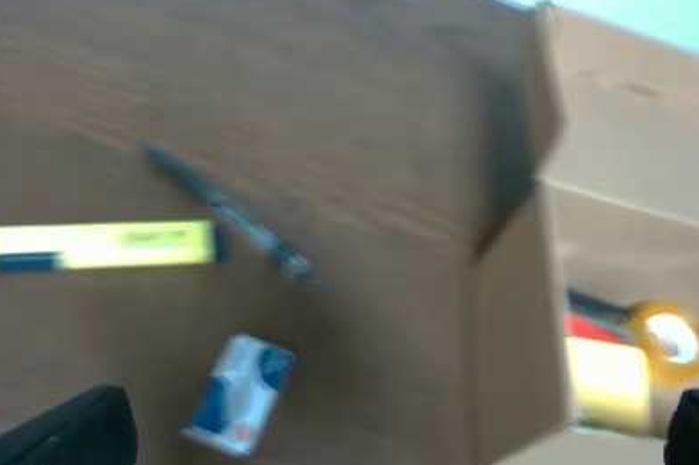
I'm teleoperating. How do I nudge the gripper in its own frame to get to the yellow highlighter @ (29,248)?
18.8 cm to the left, 7.4 cm down and 18.6 cm forward.
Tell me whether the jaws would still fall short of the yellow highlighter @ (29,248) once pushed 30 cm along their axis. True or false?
False.
